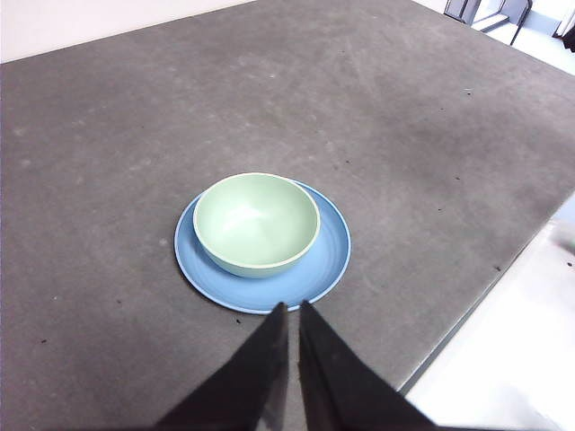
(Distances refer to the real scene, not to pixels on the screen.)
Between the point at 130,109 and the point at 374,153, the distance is 385 millimetres.
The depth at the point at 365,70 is 796 millimetres.
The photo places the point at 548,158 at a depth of 660 millimetres.
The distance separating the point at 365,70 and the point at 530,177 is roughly 359 millimetres.
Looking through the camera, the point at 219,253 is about 466 millimetres away.
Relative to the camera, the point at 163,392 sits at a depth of 367 millimetres.
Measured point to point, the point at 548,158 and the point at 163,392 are 653 millimetres apart.
